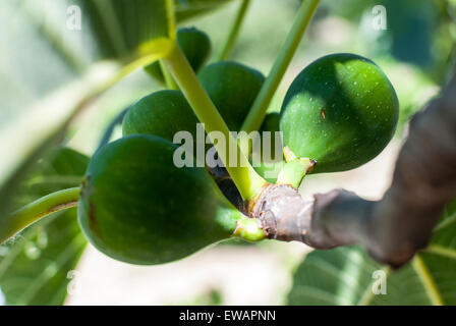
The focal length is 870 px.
Determine the physical width of the unripe fig at (x=150, y=204). [m] A rough figure will do. Digits only.
0.03
What's the z-distance of the green stem at (x=215, y=123) from the camera? [m] A rough figure will do. Digits only.
0.24
How far is the unripe fig at (x=150, y=204) from where the picture was taken? [m] A rough figure will do. Digits only.
0.22
